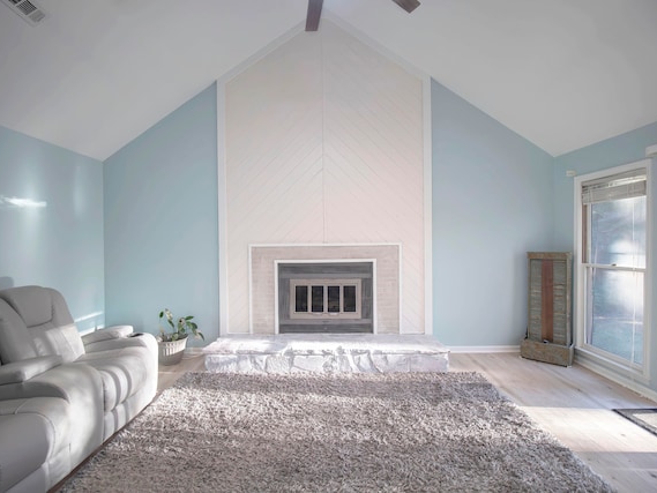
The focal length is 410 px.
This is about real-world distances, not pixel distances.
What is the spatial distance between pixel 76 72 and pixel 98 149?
1.30m

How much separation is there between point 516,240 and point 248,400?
336 cm

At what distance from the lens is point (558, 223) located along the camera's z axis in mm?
4577

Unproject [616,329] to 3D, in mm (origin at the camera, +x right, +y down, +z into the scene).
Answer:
(2715, 786, 3874)

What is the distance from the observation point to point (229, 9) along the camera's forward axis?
3.64m

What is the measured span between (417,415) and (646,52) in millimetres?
2984

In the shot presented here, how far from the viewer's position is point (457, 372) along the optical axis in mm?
3944

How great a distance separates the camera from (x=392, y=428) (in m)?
2.75

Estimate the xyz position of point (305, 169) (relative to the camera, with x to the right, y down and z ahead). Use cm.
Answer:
(-26, -88, 460)

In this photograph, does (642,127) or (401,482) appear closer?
(401,482)

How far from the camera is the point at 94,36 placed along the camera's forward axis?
9.94 ft

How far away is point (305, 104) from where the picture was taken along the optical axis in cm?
460

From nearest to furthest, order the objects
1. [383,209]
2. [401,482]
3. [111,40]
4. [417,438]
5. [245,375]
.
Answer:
[401,482]
[417,438]
[111,40]
[245,375]
[383,209]

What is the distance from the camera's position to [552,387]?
360cm

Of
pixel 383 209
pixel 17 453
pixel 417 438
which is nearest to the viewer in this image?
pixel 17 453

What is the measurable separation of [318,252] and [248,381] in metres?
1.62

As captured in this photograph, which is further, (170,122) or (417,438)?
(170,122)

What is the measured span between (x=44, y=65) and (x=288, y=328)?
3250 mm

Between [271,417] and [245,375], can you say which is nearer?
[271,417]

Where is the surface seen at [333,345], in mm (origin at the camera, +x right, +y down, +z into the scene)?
(44, 1002, 4087)

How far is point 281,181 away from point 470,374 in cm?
281

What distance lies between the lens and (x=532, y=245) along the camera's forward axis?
464 cm

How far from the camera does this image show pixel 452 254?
4633 mm
